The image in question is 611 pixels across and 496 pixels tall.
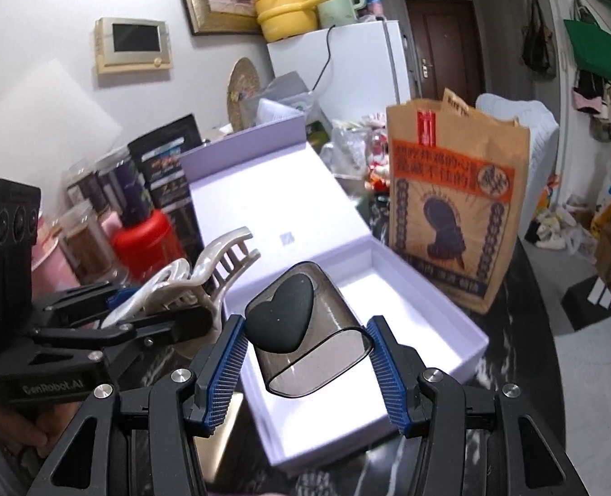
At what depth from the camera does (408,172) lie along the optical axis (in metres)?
0.284

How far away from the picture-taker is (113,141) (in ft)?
1.397

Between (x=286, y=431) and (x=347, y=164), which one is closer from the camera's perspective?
(x=286, y=431)

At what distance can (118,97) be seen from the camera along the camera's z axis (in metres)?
0.458

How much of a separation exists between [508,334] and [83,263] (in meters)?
0.573

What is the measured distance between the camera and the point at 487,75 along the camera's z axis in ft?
7.856

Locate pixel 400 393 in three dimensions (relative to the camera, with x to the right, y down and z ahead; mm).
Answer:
(27, 42, 69)

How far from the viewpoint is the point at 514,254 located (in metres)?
0.357

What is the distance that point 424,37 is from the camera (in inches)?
99.73

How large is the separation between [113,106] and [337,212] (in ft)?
1.793

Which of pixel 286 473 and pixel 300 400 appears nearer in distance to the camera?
pixel 286 473

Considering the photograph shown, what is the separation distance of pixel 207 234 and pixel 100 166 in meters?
0.195

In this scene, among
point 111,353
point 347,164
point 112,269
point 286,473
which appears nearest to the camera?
point 111,353

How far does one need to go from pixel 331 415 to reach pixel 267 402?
0.235 ft

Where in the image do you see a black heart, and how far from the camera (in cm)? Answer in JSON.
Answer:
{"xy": [300, 327], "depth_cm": 9.3}

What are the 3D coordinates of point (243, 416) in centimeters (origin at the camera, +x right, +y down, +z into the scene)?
(-6.2, 16.7, 23.4)

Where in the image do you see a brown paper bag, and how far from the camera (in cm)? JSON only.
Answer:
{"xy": [453, 210], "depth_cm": 26.5}

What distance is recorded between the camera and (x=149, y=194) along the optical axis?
427 millimetres

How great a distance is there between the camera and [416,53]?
8.891 ft
